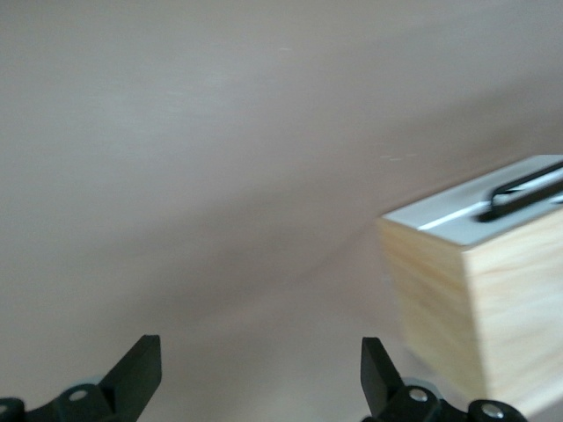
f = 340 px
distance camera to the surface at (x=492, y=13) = 55.2 cm
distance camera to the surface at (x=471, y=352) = 43.4 cm
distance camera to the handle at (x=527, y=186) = 44.5 cm
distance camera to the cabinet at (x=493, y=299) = 40.4 cm
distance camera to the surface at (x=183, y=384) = 53.4 cm
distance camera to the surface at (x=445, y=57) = 54.5 cm
